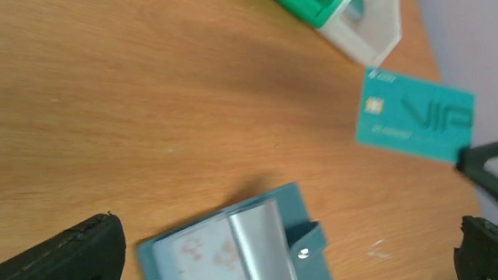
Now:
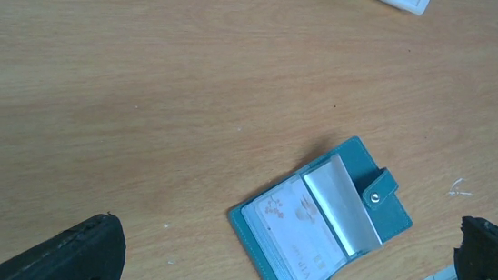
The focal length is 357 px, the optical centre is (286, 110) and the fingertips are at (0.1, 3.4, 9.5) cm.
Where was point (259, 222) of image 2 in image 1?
[171, 262]
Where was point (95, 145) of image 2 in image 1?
out of view
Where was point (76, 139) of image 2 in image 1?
out of view
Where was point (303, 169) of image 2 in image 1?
[232, 208]
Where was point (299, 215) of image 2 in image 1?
[217, 260]
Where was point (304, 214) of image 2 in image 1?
[224, 259]
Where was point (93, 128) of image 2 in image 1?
out of view
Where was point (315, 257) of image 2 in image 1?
out of view
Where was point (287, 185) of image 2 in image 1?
[211, 223]
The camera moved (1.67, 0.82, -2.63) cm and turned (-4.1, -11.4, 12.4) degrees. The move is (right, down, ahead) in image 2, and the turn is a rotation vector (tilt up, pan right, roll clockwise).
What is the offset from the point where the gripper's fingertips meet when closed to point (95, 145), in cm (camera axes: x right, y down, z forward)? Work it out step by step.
In image 1: out of view, so can't triangulate
Depth by eye ~ 29.9 cm
Right of the camera ~ -16.2 cm
Down from the camera ~ 3.0 cm
From the fingertips = (right, down, depth) - fingertips = (-16.2, 3.0, 29.9) - (0.1, 3.4, 9.5) = (-16.3, -0.4, 20.4) cm
Between the fingers? no
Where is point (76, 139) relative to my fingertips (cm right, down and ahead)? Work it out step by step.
In image 1: out of view, so can't triangulate
Depth by eye ~ 29.4 cm
Right of the camera ~ -17.5 cm
Down from the camera ~ 2.5 cm
From the fingertips = (right, down, depth) - fingertips = (-17.5, 2.5, 29.4) - (0.1, 3.4, 9.5) = (-17.6, -0.9, 19.9) cm
Between the fingers? no
